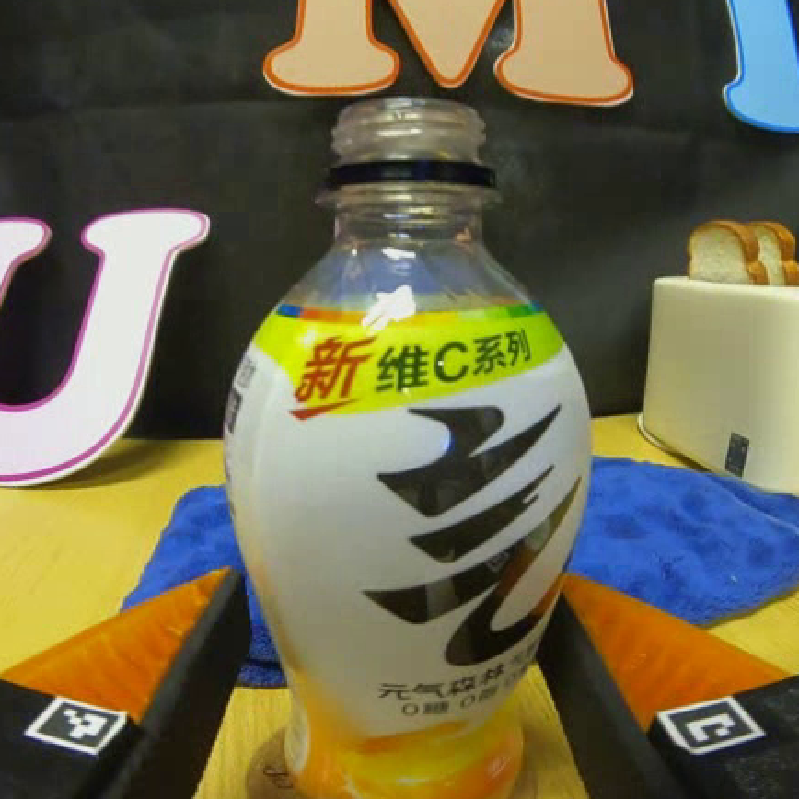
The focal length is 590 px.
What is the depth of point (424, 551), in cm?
8.1
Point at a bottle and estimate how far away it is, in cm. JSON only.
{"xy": [407, 422], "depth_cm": 8.0}
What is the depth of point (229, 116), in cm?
55.2
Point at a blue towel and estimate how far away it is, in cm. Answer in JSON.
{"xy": [694, 542], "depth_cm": 27.4}
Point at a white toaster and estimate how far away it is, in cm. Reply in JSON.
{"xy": [768, 354], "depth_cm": 38.1}
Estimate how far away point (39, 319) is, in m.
0.569
